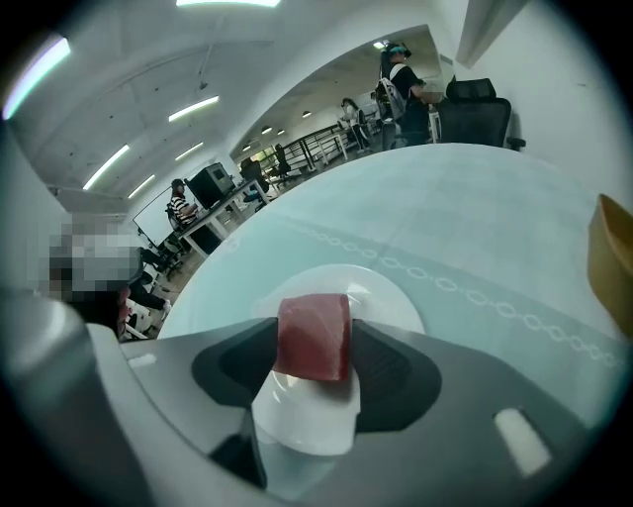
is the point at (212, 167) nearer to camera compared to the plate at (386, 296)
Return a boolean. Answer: false
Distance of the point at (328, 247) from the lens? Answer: about 21.1 centimeters
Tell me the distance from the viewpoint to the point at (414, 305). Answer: about 11.0 centimeters
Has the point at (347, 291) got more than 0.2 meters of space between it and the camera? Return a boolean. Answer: false
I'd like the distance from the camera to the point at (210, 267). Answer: about 33.7 centimeters
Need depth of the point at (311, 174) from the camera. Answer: about 379.4 centimeters
